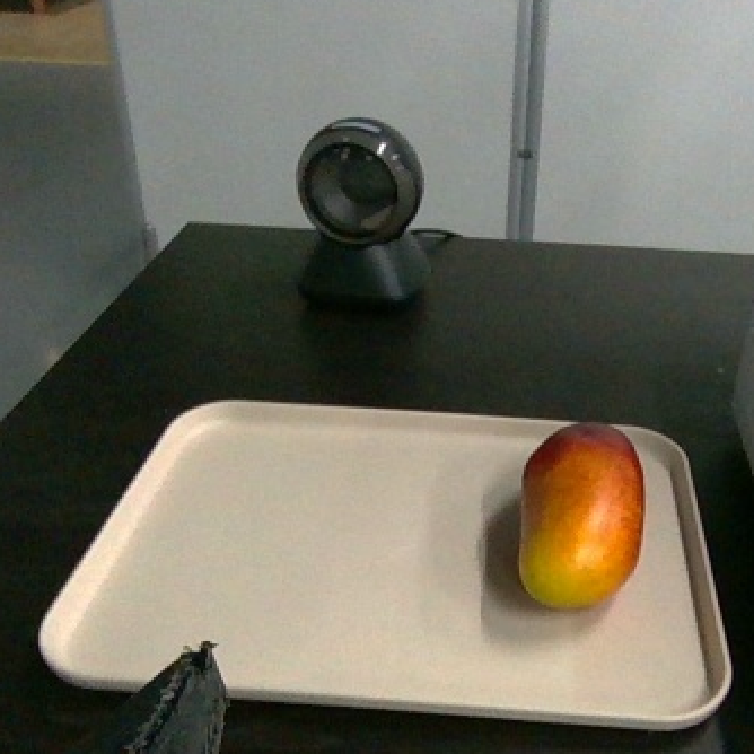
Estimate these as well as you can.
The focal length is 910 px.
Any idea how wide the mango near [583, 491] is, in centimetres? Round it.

about 6 centimetres

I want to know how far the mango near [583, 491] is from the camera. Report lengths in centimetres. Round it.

about 42 centimetres

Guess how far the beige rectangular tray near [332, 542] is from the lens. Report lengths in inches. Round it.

about 18 inches

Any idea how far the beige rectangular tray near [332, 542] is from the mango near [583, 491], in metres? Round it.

about 0.14 metres

